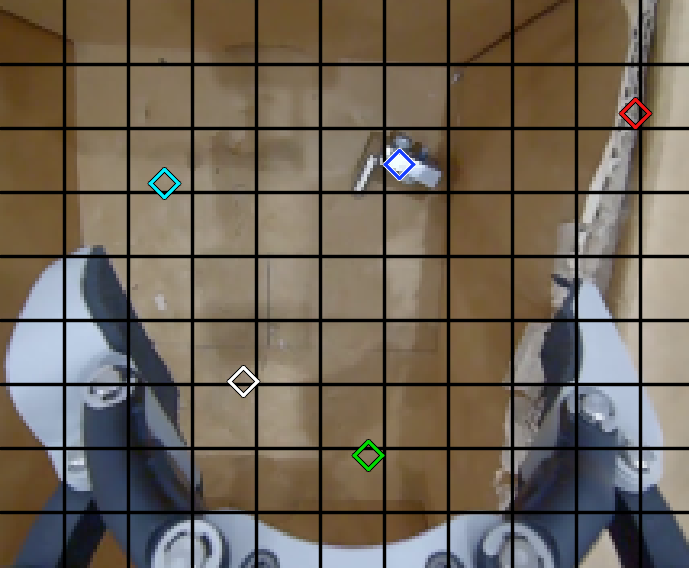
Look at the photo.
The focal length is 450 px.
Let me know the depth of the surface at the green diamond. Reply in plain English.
The surface at the green diamond lies at roughly 30.9 cm from the camera.

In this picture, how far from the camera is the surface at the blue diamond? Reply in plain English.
The distance between the lens and the surface at the blue diamond is 23.5 cm.

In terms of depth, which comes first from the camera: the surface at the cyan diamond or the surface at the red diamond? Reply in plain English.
Of the two, the surface at the cyan diamond and the surface at the red diamond, the one nearest the camera is the surface at the red diamond.

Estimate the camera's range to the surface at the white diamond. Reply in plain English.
The surface at the white diamond sits 29.2 cm from the camera.

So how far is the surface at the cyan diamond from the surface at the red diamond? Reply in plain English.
In the real scene, the surface at the cyan diamond and the surface at the red diamond are separated by 23.5 cm, point to point.

